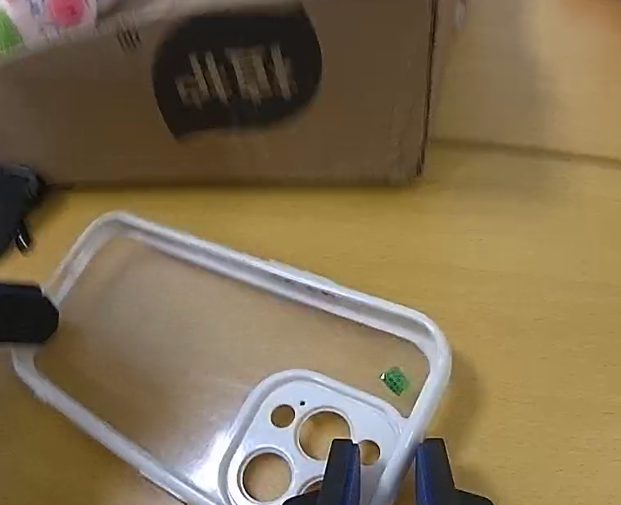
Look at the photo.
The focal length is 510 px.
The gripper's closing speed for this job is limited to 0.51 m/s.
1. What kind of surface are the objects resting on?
They are resting on a yellowish-brown surface that looks like wood.
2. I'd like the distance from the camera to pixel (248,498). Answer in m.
Pixel (248,498) sits about 0.127 m away.
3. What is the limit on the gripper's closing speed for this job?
The gripper's closing speed is limited to 0.51 m/s.
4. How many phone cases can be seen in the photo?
One phone case.
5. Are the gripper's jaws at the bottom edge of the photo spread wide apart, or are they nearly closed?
The gripper's jaws are nearly closed, with only a narrow gap between them.
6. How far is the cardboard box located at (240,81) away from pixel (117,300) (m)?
About 0.094 m.
